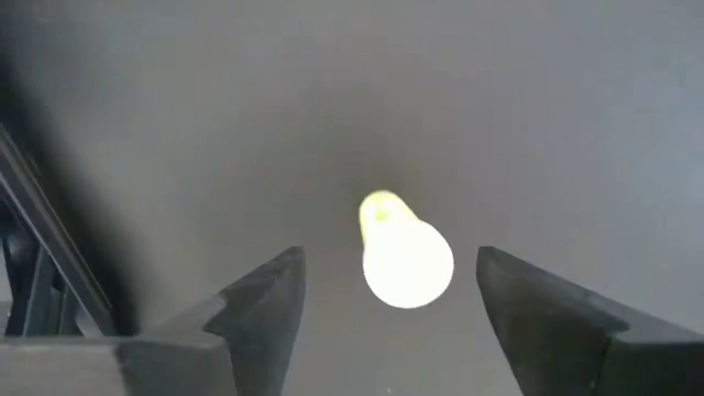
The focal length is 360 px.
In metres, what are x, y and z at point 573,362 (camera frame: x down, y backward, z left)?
(0.029, -0.064, -0.040)

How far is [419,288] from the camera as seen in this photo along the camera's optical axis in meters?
0.115

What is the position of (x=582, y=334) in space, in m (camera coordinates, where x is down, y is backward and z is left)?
(0.023, -0.062, -0.040)

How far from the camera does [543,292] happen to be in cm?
7.2

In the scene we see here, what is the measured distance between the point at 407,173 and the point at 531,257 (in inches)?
3.24

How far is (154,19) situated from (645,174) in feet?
0.782

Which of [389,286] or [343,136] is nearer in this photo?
[389,286]

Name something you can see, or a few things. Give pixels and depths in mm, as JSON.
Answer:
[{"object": "yellow medicine bottle", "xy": [405, 251], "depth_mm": 114}]

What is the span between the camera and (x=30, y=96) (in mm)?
141

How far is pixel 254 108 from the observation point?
15.2 cm

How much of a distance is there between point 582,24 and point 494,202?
88 millimetres

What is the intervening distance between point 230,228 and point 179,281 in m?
0.036

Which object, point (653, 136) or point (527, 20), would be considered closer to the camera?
point (527, 20)

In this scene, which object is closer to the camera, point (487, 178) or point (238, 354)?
point (238, 354)

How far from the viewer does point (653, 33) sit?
16.2 centimetres

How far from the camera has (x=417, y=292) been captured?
4.53 inches

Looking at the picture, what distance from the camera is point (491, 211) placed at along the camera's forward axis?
0.579ft

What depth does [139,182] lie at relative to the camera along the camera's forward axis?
15.5cm
